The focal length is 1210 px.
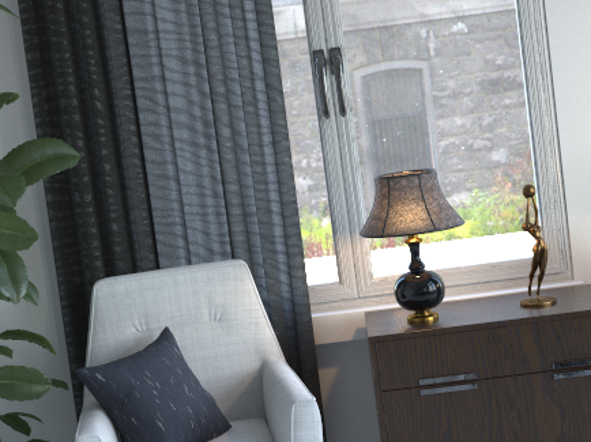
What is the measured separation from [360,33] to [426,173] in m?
0.60

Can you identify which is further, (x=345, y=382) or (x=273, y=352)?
(x=345, y=382)

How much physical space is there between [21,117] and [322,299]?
1.04 m

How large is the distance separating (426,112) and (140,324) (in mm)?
1037

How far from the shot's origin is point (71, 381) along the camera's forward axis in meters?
3.53

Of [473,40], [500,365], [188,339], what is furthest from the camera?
[473,40]

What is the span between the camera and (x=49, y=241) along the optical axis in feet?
11.8

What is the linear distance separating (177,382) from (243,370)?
31 cm

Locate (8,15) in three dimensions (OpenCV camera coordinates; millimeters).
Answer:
(-837, -599, 3525)

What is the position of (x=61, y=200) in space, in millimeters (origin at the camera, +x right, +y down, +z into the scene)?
(-671, -58, 3462)

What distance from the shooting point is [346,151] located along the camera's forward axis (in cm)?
353

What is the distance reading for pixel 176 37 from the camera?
337 cm

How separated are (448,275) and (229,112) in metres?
0.81

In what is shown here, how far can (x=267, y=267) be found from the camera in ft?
11.3

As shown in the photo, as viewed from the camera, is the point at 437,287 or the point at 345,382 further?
the point at 345,382

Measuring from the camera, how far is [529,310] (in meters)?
3.16

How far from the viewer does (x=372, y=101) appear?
354 cm

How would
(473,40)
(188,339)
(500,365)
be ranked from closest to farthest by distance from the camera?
1. (500,365)
2. (188,339)
3. (473,40)

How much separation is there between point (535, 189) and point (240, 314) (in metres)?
0.87

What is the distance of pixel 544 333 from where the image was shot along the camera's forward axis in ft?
10.1

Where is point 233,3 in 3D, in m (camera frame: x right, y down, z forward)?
(-0.17, -0.61, 3.37)

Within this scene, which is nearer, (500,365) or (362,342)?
(500,365)

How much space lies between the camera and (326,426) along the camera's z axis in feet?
11.9
